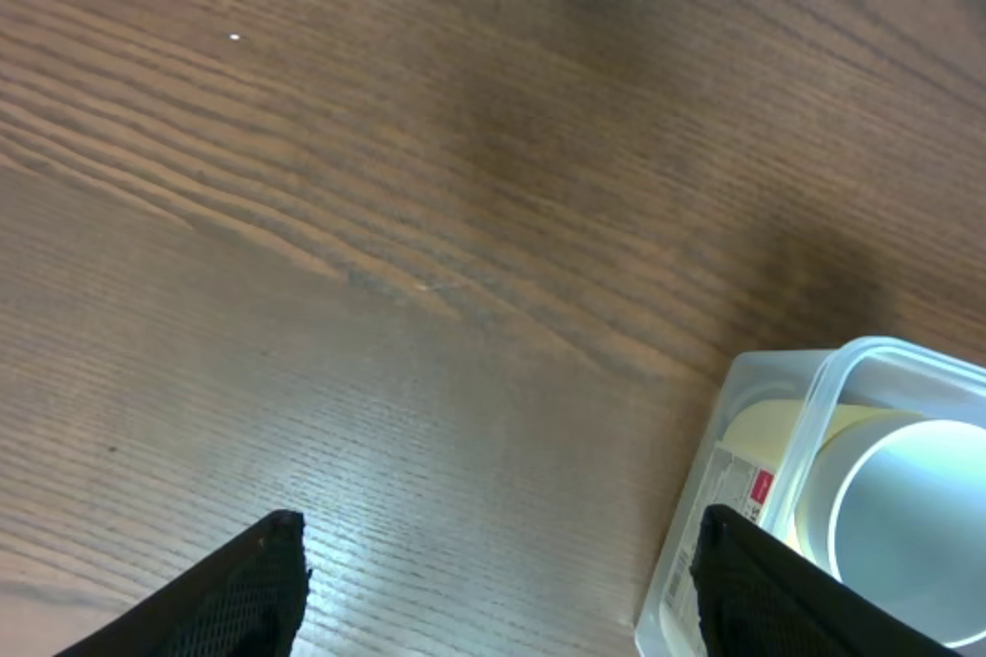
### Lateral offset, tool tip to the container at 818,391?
11.8 cm right.

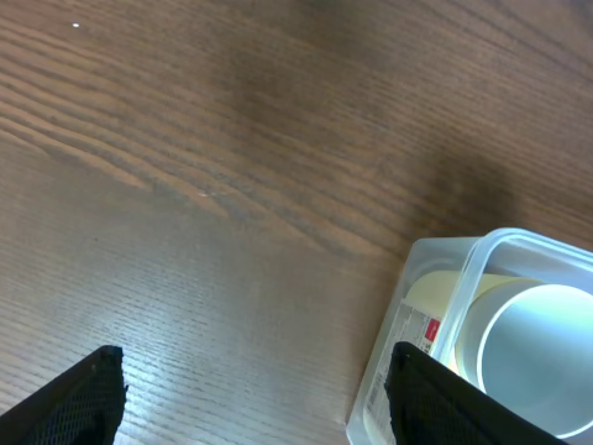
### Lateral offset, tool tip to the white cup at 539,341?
17.3 cm right.

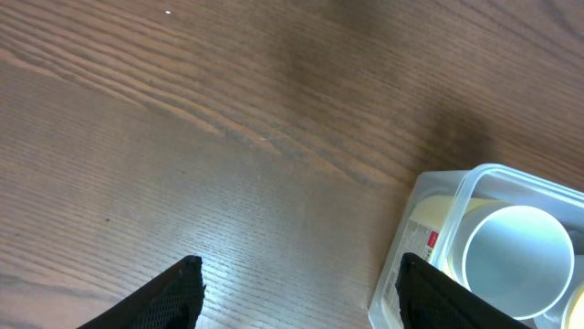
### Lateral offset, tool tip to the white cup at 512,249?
17.4 cm right.

